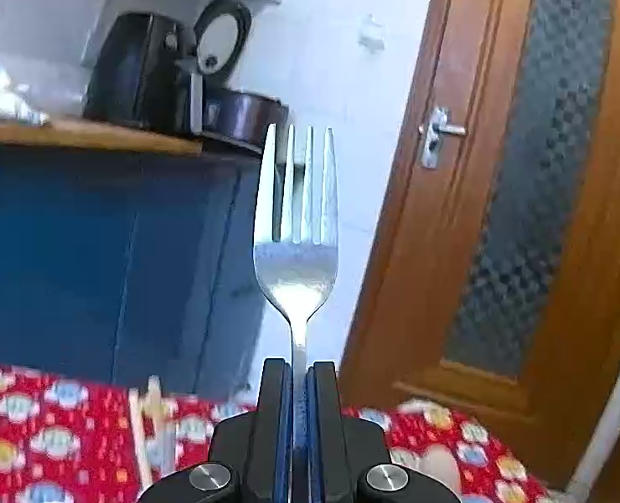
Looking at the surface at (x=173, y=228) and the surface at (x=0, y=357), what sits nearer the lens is the surface at (x=0, y=357).
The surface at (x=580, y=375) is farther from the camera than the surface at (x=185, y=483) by 132.1cm.
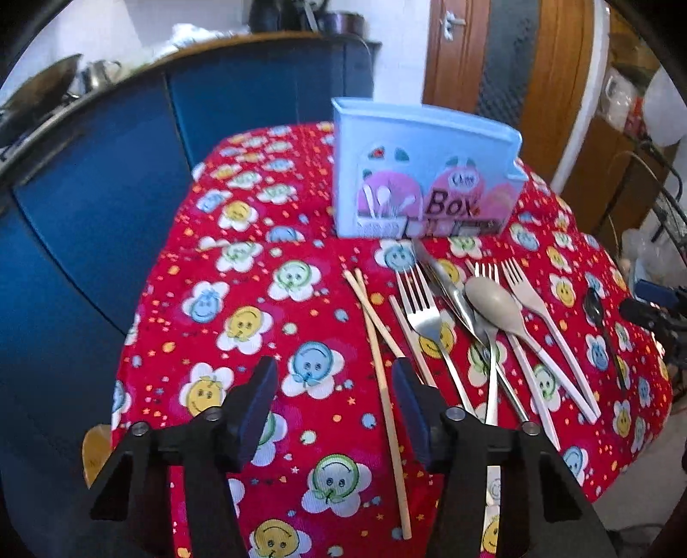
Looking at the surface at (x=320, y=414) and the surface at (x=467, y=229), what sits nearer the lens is the surface at (x=320, y=414).
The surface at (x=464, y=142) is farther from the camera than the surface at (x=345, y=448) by 2.7cm.
